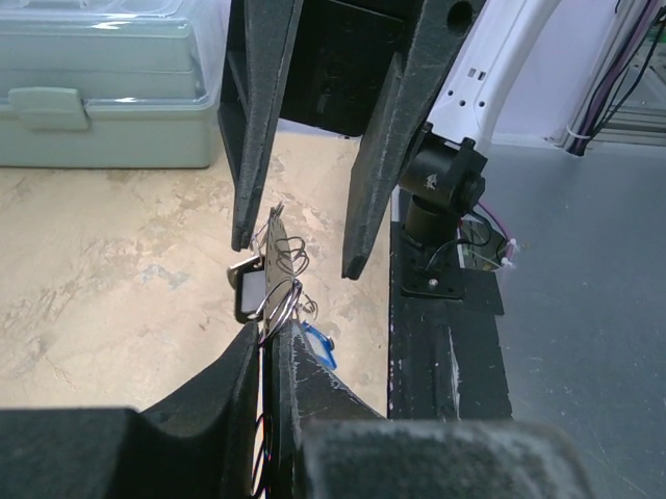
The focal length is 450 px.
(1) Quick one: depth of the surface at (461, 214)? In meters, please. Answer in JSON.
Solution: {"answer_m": 0.491}
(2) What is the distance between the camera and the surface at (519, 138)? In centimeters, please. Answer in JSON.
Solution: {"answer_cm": 77.4}
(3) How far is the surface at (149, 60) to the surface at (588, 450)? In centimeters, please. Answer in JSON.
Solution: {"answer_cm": 63.0}
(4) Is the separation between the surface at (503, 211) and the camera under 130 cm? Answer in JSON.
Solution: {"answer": true}
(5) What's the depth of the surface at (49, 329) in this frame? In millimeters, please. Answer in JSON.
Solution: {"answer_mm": 448}
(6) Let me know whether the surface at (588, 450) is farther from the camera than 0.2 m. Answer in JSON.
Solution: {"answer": true}
